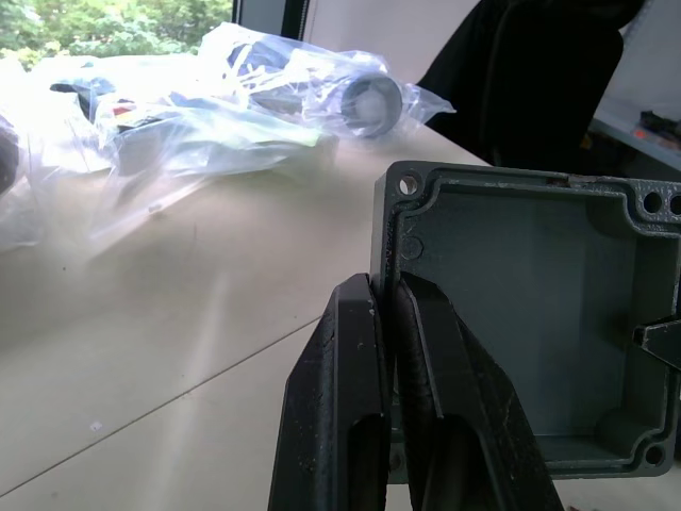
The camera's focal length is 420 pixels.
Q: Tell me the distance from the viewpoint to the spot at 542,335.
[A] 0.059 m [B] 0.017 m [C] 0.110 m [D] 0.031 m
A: C
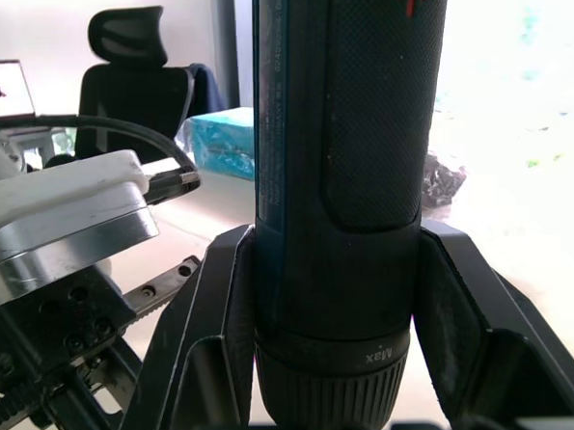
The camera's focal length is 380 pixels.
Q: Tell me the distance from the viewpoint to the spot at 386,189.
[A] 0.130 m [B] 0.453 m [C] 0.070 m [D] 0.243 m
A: C
